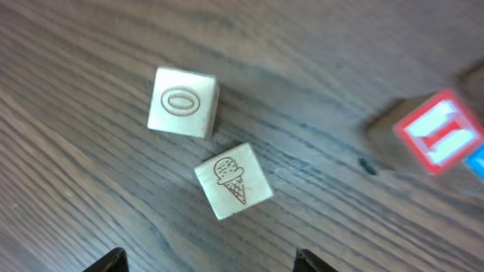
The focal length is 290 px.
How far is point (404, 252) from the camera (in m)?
0.163
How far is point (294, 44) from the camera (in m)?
0.165
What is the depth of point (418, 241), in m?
0.162
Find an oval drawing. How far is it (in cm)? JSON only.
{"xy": [179, 100], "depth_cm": 14.1}
